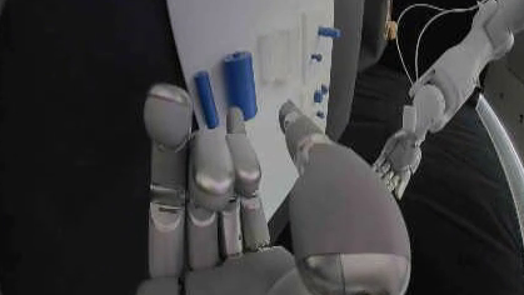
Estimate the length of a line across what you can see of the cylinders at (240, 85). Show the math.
Physical size ~ 3.3 cm
Endpoints: (225, 88), (254, 84)
Apparent size = sqrt((254 - 225)**2 + (88 - 84)**2) = 29 px
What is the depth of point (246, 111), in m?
0.19
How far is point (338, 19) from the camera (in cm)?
39.1
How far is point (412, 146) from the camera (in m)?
0.34
